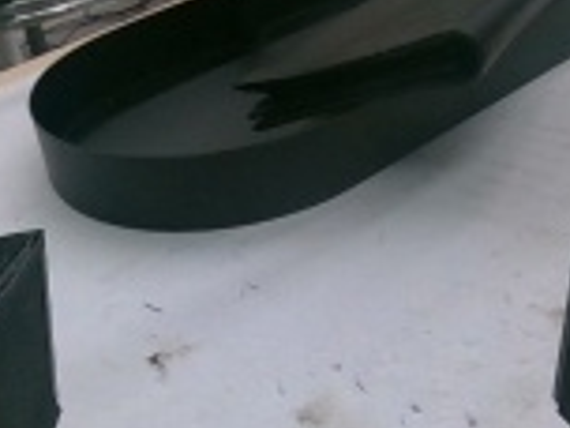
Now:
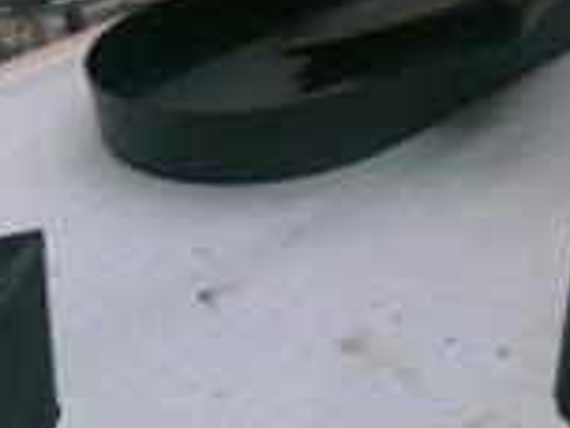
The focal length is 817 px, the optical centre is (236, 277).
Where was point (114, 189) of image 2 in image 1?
[61, 237]
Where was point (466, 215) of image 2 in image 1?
[430, 264]
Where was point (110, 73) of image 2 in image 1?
[54, 111]
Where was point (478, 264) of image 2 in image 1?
[443, 320]
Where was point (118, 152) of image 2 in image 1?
[65, 195]
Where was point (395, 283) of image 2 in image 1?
[356, 343]
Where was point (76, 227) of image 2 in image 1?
hidden
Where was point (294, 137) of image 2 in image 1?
[248, 181]
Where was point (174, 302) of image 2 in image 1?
[122, 367]
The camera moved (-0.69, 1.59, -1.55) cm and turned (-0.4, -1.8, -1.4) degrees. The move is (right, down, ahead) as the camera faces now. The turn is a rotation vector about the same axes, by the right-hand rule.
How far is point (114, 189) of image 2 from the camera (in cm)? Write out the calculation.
In image 1: (61, 237)
Lens distortion: small
Corrected for the turn = (61, 237) rotated by (0.4, 1.8, 1.4) degrees = (89, 228)
Disparity in y = 228 - 189 = 39 px
Pixels from centre = 228 - 277 = -49 px
Depth = (focal length × move down - pixels from centre × move ahead) / disparity = (817 × 1.59 - (-49) × (-1.55)) / 39 = (1299.03 - 75.95) / 39 = 1223.08 / 39 = 31.4 cm
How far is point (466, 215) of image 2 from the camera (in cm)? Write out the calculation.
In image 1: (430, 264)
Lens distortion: small
Corrected for the turn = (430, 264) rotated by (0.4, 1.8, 1.4) degrees = (458, 263)
Disparity in y = 263 - 215 = 48 px
Pixels from centre = 263 - 277 = -14 px
Depth = (focal length × move down - pixels from centre × move ahead) / disparity = (817 × 1.59 - (-14) × (-1.55)) / 48 = (1299.03 - 21.7) / 48 = 1277.33 / 48 = 26.6 cm
